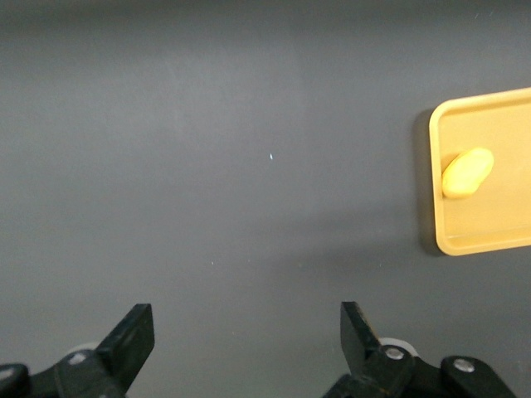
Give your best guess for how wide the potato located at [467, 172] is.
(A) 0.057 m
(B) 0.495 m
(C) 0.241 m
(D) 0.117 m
(A)
